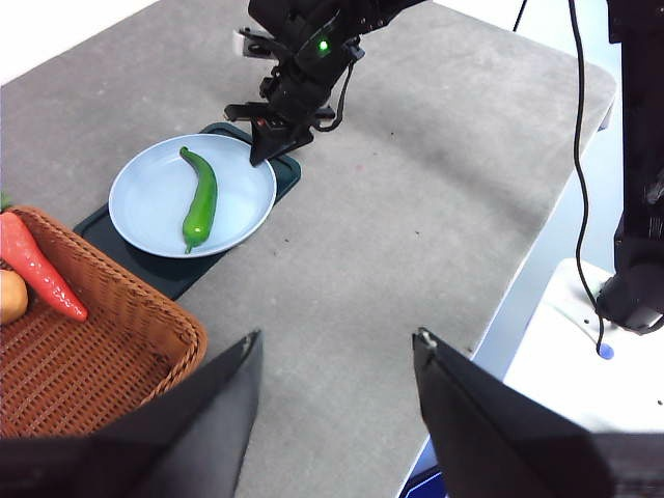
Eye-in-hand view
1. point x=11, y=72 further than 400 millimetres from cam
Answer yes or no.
yes
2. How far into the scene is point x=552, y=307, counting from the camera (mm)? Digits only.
545
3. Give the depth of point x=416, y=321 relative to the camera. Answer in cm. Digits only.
53
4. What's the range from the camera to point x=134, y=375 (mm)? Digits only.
468
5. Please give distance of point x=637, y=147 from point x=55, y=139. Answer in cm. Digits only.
70
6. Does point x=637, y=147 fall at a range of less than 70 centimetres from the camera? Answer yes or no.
yes
